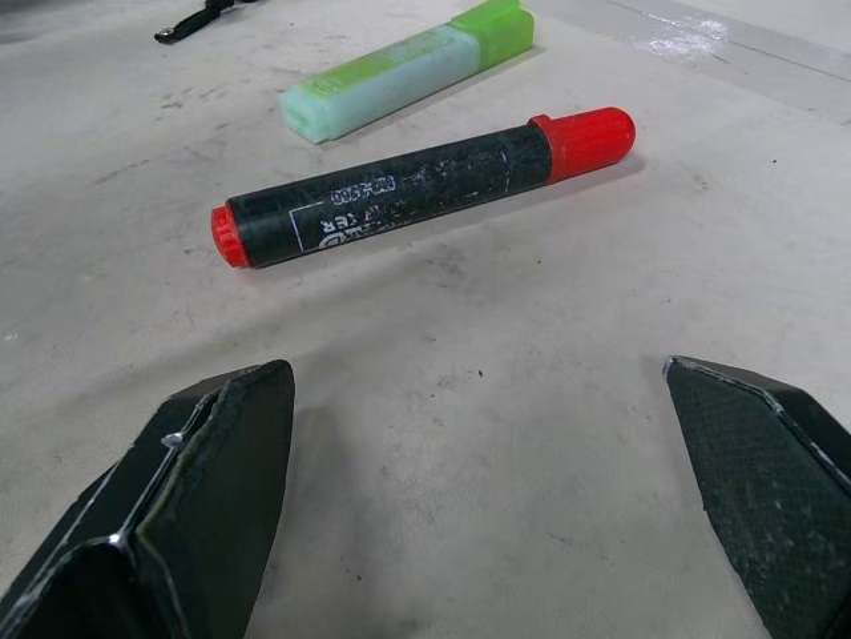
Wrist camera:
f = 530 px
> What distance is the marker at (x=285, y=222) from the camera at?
12.7 centimeters.
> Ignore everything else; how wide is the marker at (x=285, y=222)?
1.7 centimeters.
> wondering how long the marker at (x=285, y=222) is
12.1 centimeters.
